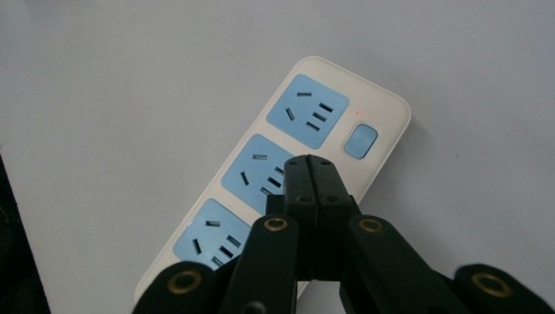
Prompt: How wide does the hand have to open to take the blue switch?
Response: roughly 11 millimeters

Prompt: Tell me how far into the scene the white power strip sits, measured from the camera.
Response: roughly 146 millimeters

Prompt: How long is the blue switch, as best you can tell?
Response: roughly 18 millimeters

